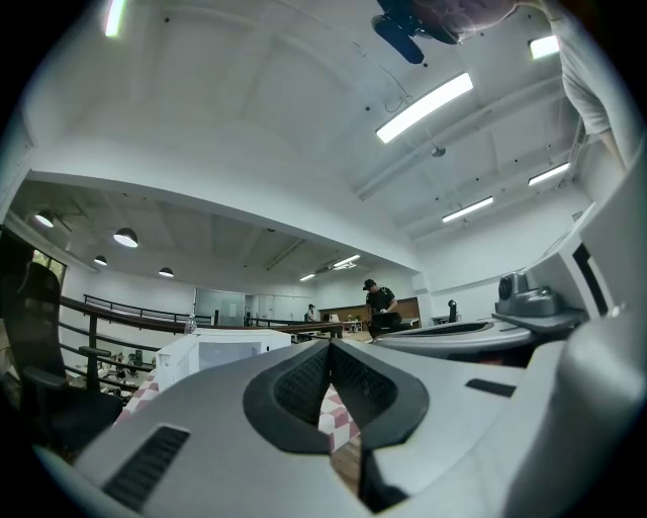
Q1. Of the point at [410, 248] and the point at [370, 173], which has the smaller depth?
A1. The point at [370, 173]

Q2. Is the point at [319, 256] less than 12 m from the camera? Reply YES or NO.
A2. YES

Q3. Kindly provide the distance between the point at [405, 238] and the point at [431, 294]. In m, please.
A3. 1.91 m

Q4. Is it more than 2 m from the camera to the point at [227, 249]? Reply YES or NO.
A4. YES

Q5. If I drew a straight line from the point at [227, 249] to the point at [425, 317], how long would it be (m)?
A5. 6.36 m

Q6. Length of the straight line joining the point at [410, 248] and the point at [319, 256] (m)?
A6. 2.86 m

